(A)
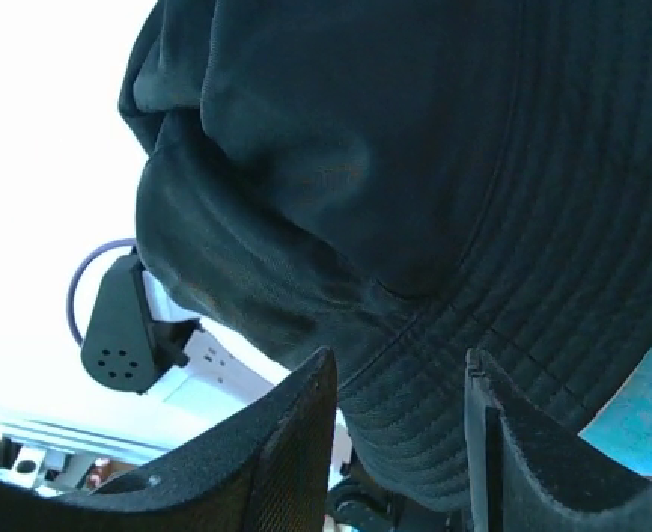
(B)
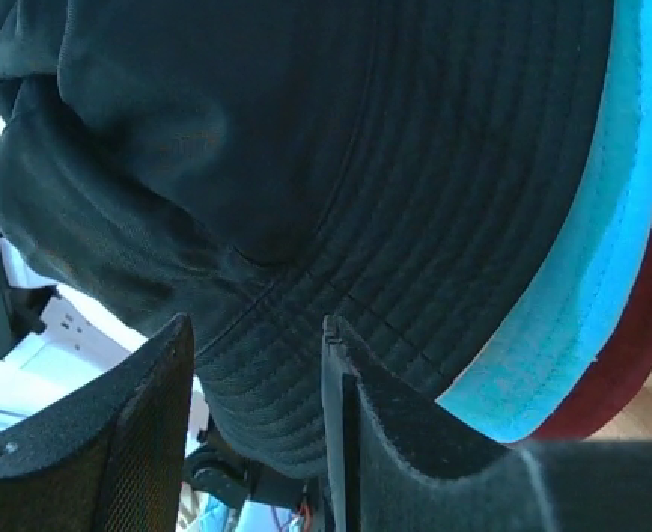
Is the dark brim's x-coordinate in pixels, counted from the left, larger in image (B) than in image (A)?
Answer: no
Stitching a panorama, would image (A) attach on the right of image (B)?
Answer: no
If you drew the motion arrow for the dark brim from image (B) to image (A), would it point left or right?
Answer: right
